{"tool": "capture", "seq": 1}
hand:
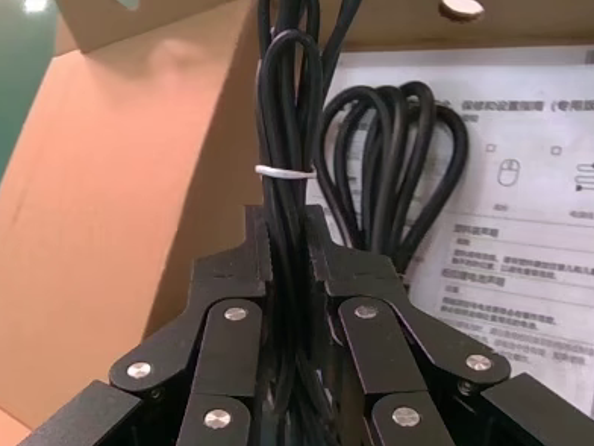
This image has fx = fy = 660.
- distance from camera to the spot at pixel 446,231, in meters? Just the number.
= 0.285
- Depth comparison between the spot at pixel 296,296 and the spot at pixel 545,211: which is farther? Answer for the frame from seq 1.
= spot at pixel 545,211
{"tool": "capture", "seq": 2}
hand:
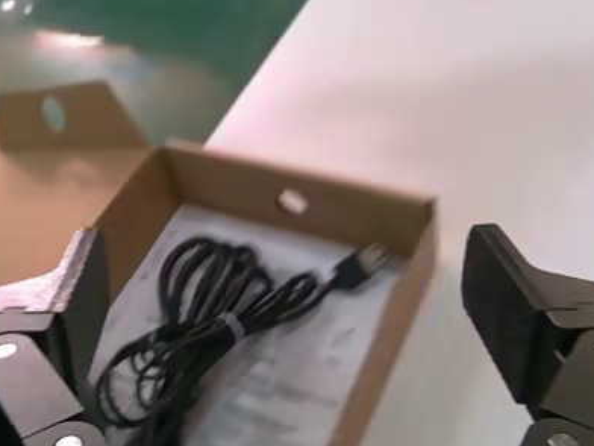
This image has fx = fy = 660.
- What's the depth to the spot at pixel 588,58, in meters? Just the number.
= 0.478
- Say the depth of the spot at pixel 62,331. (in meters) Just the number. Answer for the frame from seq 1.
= 0.330
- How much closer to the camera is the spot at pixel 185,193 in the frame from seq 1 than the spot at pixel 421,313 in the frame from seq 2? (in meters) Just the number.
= 0.069
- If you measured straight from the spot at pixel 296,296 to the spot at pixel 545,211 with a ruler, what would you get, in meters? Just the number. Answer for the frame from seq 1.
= 0.153
